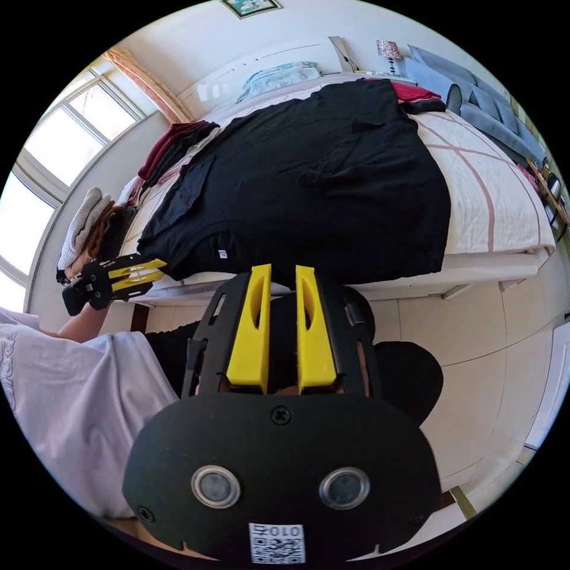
The estimated depth of the surface at column 316, row 254 from the camera is 19 cm.
Of the surface at column 237, row 229 and the surface at column 146, row 220, the camera is closer to the surface at column 237, row 229.
The distance from the camera to the surface at column 149, row 221 is 29 cm.
The distance between the camera and the surface at column 341, row 225 comes out to 17 cm.
The distance from the camera to the surface at column 372, row 233 is 16 cm.
The distance from the camera to the surface at column 171, row 193 is 31 cm.
